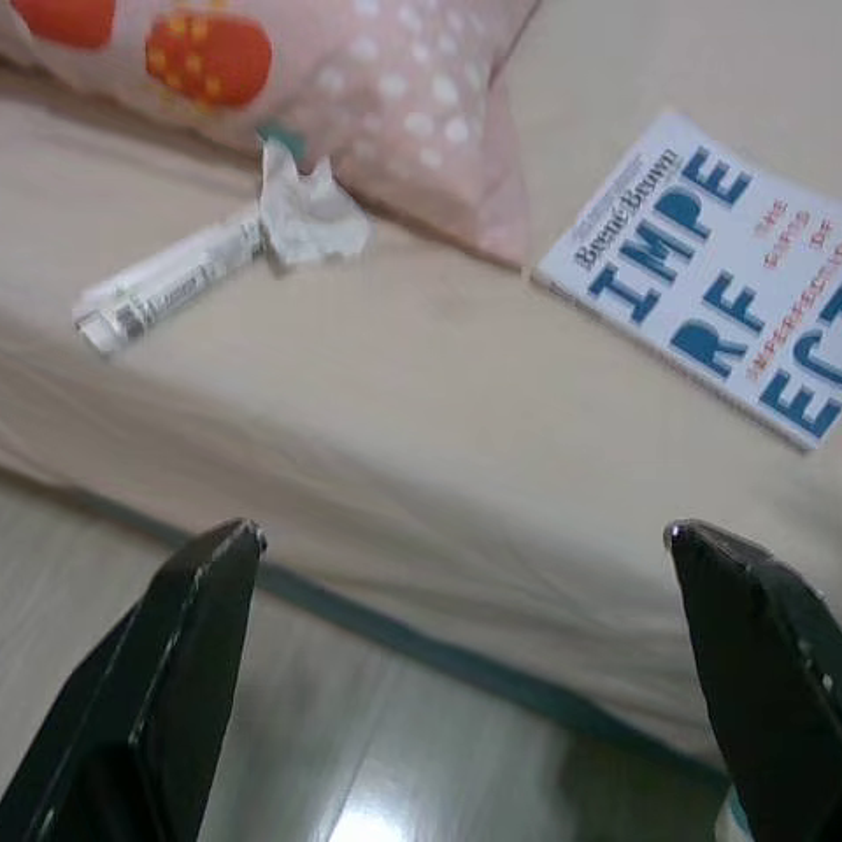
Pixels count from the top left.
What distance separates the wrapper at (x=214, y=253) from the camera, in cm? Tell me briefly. The wrapper at (x=214, y=253) is at a depth of 43.2cm.
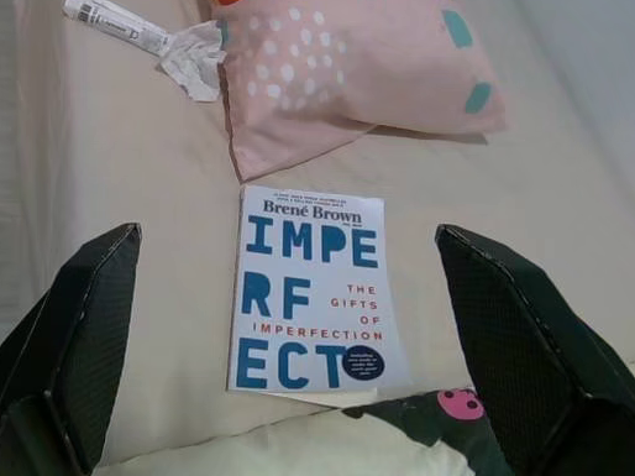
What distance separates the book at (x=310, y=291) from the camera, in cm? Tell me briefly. The book at (x=310, y=291) is at a depth of 48.1cm.
